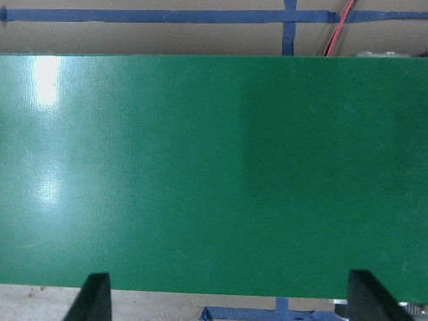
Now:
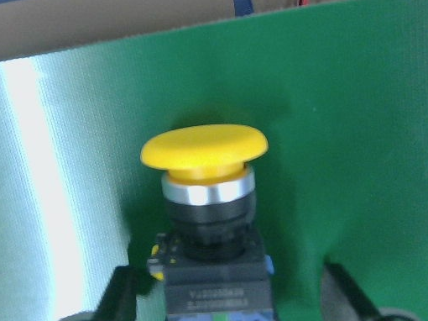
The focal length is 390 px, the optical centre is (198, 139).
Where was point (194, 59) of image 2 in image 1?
[262, 73]
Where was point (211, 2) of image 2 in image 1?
[267, 47]
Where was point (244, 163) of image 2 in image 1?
moved
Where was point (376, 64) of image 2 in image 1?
[362, 94]
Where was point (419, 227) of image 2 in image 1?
[375, 193]
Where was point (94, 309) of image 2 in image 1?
on the gripper
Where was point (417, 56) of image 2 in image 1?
[386, 94]
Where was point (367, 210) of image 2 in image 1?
[346, 178]
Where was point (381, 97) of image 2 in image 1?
[363, 113]
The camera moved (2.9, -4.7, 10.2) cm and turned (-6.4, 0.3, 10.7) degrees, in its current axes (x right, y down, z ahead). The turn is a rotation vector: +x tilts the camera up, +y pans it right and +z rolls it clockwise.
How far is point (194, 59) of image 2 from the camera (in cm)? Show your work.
Match in image 1: (262, 73)
Lens distortion: small
Corrected for the turn = (262, 73) rotated by (6.4, -0.3, -10.7) degrees = (244, 16)
Disparity in x = 244 - 194 = 50 px
Pixels from centre = 244 - 198 = 46 px
Depth = (focal length · move right - pixels from centre · move ahead) / disparity = (390 · 2.9 - 46 · 10.2) / 50 = (1131 - 469.2) / 50 = 661.8 / 50 = 13.2 cm
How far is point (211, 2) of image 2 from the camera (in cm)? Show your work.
Match in image 1: (267, 47)
Lens distortion: small
Corrected for the turn = (267, 47) rotated by (6.4, -0.3, -10.7) degrees = (244, -12)
Disparity in x = 244 - 211 = 33 px
Pixels from centre = 244 - 198 = 46 px
Depth = (focal length · move right - pixels from centre · move ahead) / disparity = (390 · 2.9 - 46 · 10.2) / 33 = (1131 - 469.2) / 33 = 661.8 / 33 = 20.1 cm
